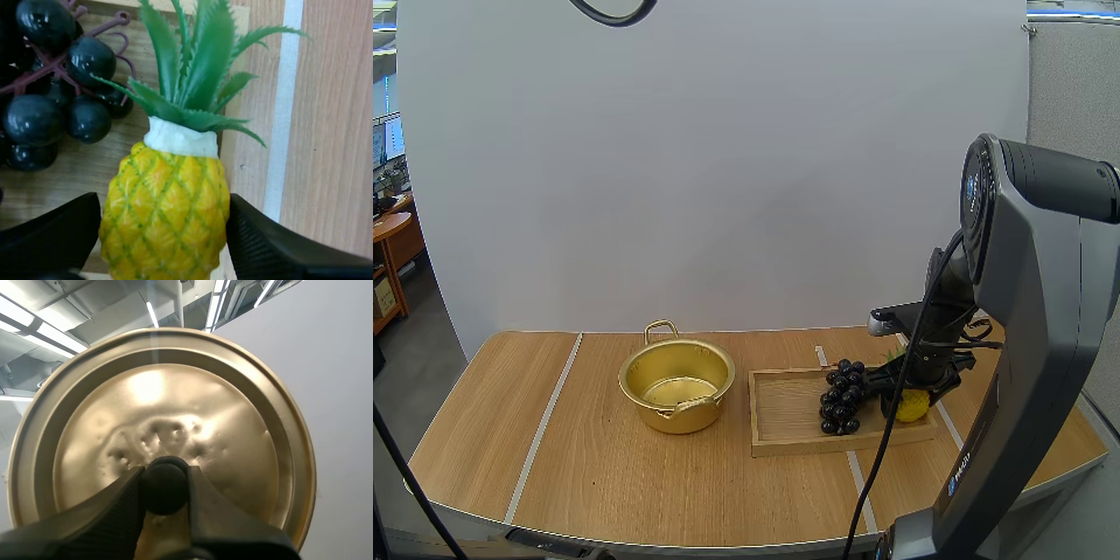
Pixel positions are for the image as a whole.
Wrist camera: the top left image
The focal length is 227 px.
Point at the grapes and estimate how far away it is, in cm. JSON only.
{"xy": [88, 59], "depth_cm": 9.5}
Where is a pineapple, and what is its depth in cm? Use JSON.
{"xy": [165, 216], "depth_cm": 8.0}
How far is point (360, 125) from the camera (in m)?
0.149
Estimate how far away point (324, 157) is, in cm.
15.0
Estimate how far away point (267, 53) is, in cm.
14.3
